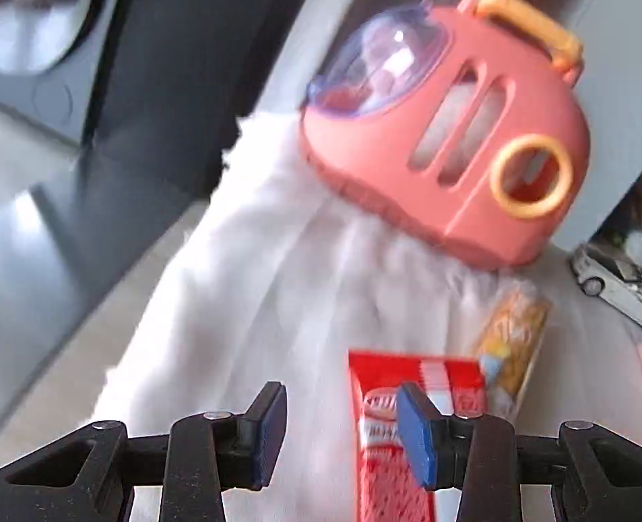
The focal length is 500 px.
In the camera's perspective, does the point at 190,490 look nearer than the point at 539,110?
Yes

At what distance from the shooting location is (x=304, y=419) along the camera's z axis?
212 millimetres

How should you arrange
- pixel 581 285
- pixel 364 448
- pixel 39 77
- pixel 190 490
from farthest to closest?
pixel 39 77, pixel 581 285, pixel 364 448, pixel 190 490

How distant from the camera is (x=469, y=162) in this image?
1.037ft

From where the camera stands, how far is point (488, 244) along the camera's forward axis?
1.126 feet

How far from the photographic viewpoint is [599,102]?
1239 mm

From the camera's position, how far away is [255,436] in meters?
0.100

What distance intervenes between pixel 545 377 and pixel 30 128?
1.305 meters

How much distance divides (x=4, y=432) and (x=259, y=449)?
2.399 ft

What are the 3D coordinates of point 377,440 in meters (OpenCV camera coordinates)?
(0.022, 0.071, 0.190)

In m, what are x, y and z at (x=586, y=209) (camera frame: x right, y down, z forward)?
(0.824, -0.163, 1.417)

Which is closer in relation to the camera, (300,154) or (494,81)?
(494,81)

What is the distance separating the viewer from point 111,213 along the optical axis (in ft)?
3.515

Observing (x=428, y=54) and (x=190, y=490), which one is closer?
(x=190, y=490)

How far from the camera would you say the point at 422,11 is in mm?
310

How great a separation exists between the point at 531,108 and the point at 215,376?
24.8cm

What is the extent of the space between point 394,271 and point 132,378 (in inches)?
7.16

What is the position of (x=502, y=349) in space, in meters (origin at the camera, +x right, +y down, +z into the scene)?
(0.100, 0.049, 0.264)

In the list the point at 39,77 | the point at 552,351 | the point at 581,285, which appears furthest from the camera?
the point at 39,77

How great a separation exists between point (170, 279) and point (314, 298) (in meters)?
0.077

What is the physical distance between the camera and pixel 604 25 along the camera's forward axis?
1.124 m

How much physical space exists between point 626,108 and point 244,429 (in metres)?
1.512

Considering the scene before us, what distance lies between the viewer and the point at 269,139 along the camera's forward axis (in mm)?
398
